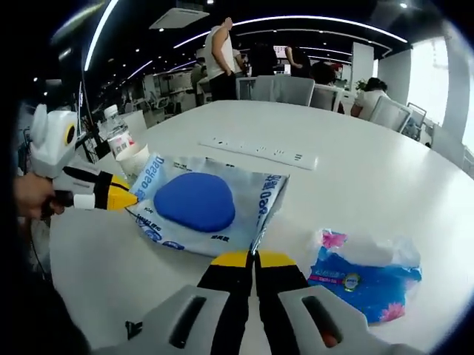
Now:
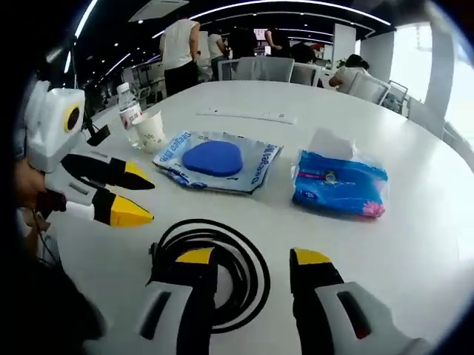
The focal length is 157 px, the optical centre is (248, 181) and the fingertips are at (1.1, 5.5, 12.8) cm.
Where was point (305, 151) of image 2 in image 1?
[325, 249]
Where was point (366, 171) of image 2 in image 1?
[399, 274]
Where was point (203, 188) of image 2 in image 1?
[179, 250]
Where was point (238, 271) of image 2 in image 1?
out of view
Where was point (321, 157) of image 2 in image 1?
[347, 263]
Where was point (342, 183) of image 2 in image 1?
[365, 287]
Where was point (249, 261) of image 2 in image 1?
out of view
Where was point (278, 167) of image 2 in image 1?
[284, 236]
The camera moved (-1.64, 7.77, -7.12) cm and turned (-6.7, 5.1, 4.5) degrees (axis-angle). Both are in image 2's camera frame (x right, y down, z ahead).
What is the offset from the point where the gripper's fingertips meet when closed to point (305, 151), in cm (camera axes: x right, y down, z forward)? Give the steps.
Same point in image 1: (325, 249)
Lens distortion: too large to triangulate
Depth: about 19.4 cm
Right of the camera: about 7.4 cm
Down from the camera: about -3.9 cm
From the fingertips = (right, down, depth) - fingertips = (7.4, -3.9, 19.4) - (1.1, 5.5, 12.8) = (6.3, -9.4, 6.6) cm
Between the fingers? no
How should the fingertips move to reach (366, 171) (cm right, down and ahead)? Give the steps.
Same point in image 1: (399, 274)
Lens distortion: too large to triangulate
Depth: about 16.4 cm
Right of the camera: about 15.4 cm
Down from the camera: about -1.2 cm
From the fingertips = (right, down, depth) - fingertips = (15.4, -1.2, 16.4) - (1.1, 5.5, 12.8) = (14.3, -6.7, 3.6) cm
Between the fingers? no
